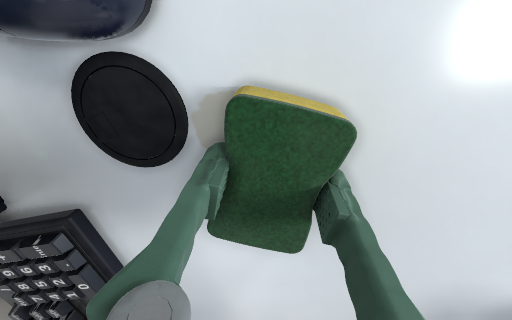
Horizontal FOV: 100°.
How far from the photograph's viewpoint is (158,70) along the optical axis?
125 millimetres

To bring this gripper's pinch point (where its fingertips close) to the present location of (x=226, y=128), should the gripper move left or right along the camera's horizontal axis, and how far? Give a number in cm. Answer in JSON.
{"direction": "left", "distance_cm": 2.6}

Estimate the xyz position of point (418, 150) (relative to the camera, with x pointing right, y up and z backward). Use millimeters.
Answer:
(103, 6, -136)

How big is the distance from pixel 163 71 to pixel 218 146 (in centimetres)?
5.6

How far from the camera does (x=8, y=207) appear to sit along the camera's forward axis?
0.19 metres

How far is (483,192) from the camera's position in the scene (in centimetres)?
14.6

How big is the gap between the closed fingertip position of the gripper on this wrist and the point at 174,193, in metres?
0.08

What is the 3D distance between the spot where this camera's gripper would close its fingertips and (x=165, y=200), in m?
0.09

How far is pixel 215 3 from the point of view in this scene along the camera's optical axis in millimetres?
109

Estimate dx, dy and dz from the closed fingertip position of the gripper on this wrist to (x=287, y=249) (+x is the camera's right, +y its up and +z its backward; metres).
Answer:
(0.010, -0.049, -0.006)

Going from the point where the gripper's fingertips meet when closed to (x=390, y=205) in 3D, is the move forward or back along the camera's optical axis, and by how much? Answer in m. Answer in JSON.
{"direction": "forward", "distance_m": 0.022}

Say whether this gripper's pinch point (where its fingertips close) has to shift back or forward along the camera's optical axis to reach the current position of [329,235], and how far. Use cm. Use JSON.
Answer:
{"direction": "back", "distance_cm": 3.0}

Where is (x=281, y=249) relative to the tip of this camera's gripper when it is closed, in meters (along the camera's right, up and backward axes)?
(0.006, -0.049, -0.006)

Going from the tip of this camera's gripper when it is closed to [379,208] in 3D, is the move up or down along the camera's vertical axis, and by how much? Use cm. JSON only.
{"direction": "down", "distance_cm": 2.6}

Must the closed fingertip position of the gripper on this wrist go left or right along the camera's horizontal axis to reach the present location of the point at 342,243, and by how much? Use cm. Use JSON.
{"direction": "right", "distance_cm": 2.8}

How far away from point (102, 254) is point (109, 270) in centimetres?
1.8

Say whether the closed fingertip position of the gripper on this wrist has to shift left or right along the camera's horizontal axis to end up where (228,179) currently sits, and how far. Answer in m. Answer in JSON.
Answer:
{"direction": "left", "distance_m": 0.027}

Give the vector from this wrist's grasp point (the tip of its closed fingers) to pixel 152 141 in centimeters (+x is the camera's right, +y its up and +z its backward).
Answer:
(-8.1, 2.3, -0.9)

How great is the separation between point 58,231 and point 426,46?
28.3cm

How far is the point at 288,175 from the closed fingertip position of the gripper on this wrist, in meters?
0.02
